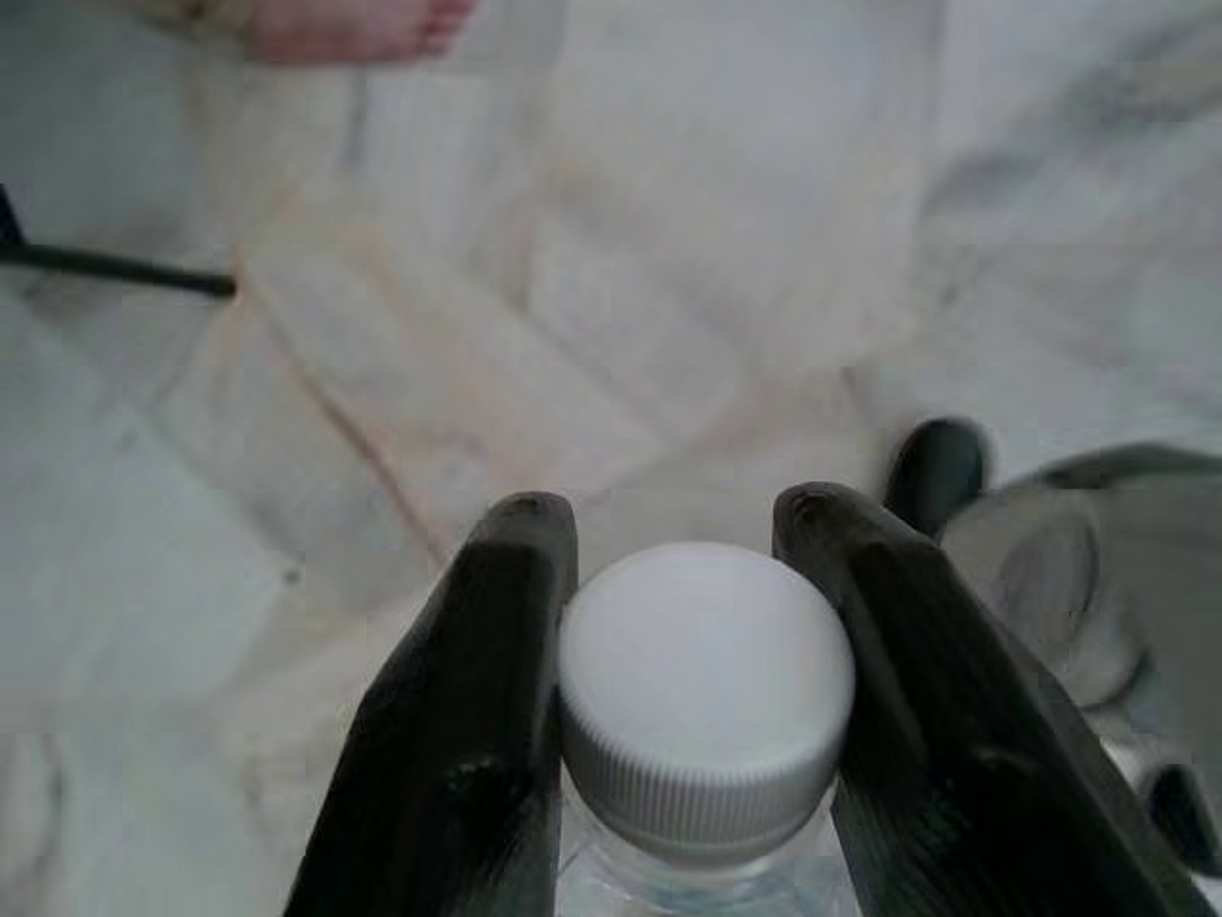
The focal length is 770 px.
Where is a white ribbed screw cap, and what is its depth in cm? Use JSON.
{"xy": [703, 692], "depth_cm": 6.8}
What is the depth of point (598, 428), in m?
0.684
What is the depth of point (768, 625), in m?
0.073
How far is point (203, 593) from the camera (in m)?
0.795
